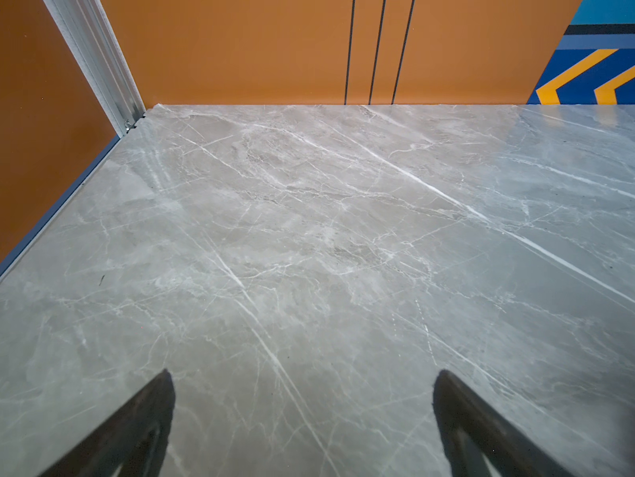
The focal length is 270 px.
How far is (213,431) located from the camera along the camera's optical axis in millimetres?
142

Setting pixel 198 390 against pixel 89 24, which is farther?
pixel 89 24

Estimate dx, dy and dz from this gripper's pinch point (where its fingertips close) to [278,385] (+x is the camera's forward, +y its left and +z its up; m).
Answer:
(0.062, 0.018, -0.031)

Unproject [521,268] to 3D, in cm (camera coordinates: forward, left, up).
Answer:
(21.1, -15.4, -2.1)

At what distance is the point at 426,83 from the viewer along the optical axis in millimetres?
401

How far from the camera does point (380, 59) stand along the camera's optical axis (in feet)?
1.236

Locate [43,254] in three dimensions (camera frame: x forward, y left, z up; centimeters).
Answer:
(21.2, 22.8, -1.3)

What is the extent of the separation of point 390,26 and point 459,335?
361 mm

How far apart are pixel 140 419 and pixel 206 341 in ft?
0.339

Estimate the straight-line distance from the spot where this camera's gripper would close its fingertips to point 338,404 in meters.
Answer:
0.070

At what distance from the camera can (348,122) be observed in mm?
351

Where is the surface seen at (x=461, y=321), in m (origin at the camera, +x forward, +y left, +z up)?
(0.184, -0.095, -0.052)

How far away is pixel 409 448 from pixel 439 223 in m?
0.162

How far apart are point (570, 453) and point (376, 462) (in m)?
0.097

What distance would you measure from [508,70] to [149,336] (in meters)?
0.524

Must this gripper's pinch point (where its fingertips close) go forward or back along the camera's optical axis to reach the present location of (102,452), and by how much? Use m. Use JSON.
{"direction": "back", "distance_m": 0.035}

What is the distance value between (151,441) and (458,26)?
477mm

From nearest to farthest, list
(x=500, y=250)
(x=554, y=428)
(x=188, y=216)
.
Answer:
(x=554, y=428)
(x=500, y=250)
(x=188, y=216)

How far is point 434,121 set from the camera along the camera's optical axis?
353 millimetres

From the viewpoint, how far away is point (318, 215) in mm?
244

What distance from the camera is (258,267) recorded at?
0.683ft

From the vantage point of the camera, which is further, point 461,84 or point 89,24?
point 461,84

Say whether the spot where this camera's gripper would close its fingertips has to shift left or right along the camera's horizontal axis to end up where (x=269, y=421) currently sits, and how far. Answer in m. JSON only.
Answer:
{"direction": "left", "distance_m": 0.021}

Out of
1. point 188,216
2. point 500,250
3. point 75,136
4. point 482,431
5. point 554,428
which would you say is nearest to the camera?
point 482,431

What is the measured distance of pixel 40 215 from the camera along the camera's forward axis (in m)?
0.269

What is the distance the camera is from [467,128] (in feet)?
1.121
